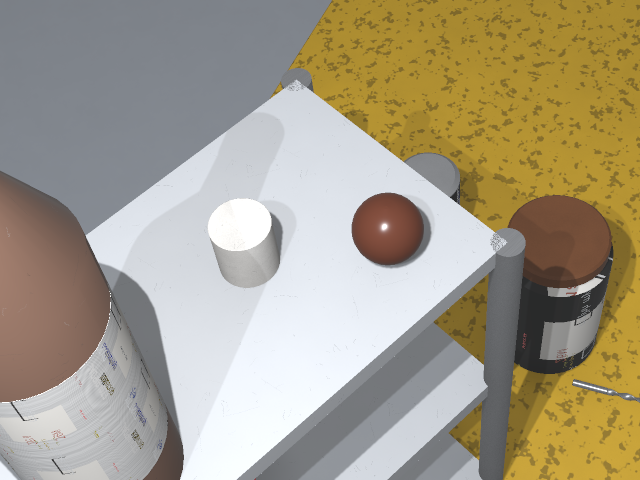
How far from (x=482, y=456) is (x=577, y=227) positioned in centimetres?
18.9

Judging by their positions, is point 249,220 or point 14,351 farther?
point 249,220

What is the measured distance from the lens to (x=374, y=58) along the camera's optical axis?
1180 millimetres

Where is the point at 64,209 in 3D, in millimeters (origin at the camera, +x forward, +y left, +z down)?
(428, 97, -12)

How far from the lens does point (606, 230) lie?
2.797ft

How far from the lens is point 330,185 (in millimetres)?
662

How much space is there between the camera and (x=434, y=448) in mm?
912

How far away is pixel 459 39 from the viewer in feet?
3.88

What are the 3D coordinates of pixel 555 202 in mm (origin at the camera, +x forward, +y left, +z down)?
(871, -182, -29)

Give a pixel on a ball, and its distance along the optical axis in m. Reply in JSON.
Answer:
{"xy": [387, 228], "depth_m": 0.597}

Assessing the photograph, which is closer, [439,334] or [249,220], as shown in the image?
[249,220]

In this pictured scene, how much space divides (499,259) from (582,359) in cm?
35.4

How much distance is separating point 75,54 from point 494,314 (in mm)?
1908

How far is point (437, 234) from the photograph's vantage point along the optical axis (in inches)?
25.02

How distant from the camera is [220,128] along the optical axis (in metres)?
2.27

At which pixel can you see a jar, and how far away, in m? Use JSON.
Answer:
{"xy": [560, 282], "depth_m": 0.837}

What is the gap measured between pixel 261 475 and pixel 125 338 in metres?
0.29

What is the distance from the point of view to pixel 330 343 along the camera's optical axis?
60.3 centimetres

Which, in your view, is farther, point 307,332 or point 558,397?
point 558,397
